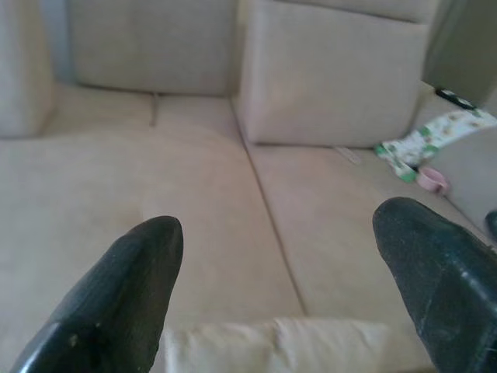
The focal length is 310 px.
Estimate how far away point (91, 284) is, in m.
0.062
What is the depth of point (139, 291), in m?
0.067
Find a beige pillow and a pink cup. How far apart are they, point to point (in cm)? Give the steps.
Beige pillow: at (283, 345), depth ≈ 36.1 cm
Pink cup: at (430, 179), depth ≈ 91.4 cm
Gap in the image plane ≈ 53.8 cm
Depth gap = 91.4 - 36.1 = 55.3 cm
Total distance = √(gap in the image plane² + depth gap²) = √(53.8² + 55.3²) = 77.2 cm
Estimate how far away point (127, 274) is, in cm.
6.5
